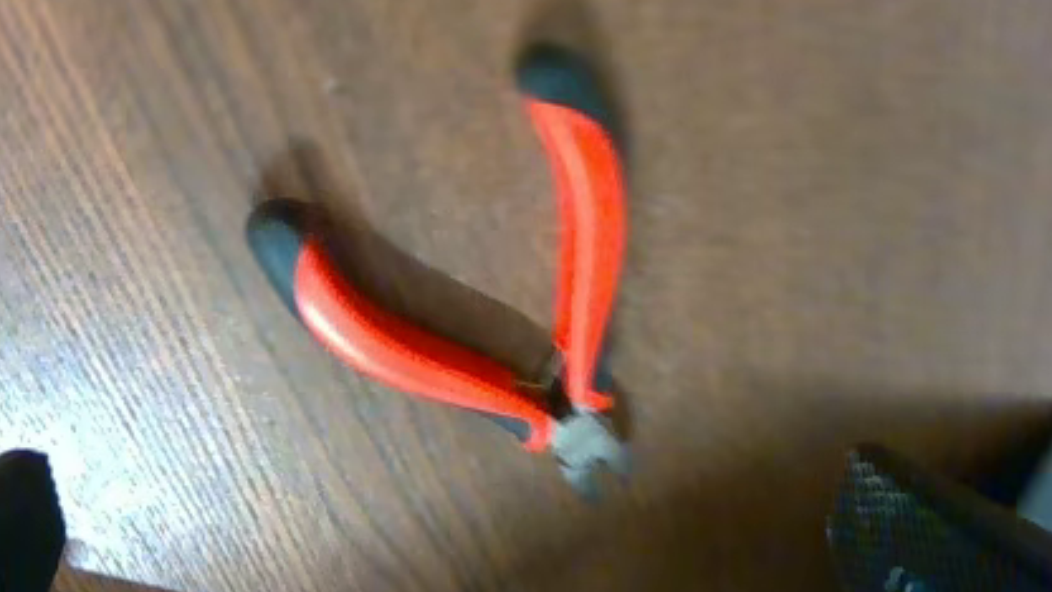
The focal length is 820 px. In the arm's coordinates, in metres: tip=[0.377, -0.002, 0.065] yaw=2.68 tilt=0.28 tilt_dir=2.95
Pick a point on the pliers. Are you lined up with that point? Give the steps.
Pliers: pixel (380, 342)
Where the gripper would land: (348, 232)
Error right in the picture ≈ 0.004 m
Error up in the picture ≈ -0.019 m
Picture right, in the arm's axes = (cos(yaw), sin(yaw)) = (cos(2.68), sin(2.68)) = (-0.895, 0.445)
Picture up, in the arm's axes = (-sin(yaw), cos(yaw)) = (-0.445, -0.895)
Move = error right · picture right + error up · picture up = 0.004 · (-0.895, 0.445) + (-0.019) · (-0.445, -0.895) = (0.005, 0.019) m
New position = tip + move = (0.377, -0.002) + (0.005, 0.019) = (0.382, 0.017) m
Length of the move = √(0.005² + 0.019²) = 0.01965 m
Lined up (within 0.02 m)? 0.01965 < 0.02, so yes
